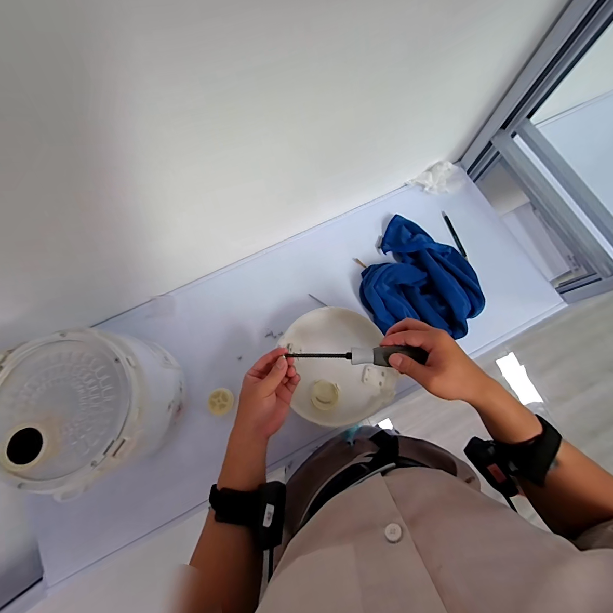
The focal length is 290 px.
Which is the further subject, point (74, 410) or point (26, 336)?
point (26, 336)

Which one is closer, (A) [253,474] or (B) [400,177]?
(A) [253,474]

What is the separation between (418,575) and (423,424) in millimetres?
1491

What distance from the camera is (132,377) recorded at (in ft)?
1.277

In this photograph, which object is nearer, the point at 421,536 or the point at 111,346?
the point at 421,536

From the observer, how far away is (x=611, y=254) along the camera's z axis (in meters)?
0.554

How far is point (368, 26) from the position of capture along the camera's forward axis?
53.2cm

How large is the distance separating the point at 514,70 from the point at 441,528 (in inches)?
27.59

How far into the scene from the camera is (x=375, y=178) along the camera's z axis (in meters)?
0.734

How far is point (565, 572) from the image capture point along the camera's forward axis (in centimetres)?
19.8

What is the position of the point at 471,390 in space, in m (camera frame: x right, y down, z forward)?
(0.205, 0.104, 0.365)

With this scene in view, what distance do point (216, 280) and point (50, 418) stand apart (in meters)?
0.326

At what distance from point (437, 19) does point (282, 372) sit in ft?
2.089

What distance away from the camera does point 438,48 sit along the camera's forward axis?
52.2 centimetres

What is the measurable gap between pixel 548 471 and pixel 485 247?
54.0 centimetres

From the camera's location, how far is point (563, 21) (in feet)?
1.434

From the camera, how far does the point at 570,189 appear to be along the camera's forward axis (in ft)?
1.921

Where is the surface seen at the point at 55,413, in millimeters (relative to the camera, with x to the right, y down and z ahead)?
(-321, 137, 376)

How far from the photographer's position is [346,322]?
0.542m

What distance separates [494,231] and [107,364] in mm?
818

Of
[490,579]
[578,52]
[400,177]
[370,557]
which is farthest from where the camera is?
[400,177]

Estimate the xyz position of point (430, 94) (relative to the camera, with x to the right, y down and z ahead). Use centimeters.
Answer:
(24.5, -41.7, 58.1)

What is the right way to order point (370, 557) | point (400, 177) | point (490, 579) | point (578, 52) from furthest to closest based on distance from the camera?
point (400, 177) → point (578, 52) → point (370, 557) → point (490, 579)
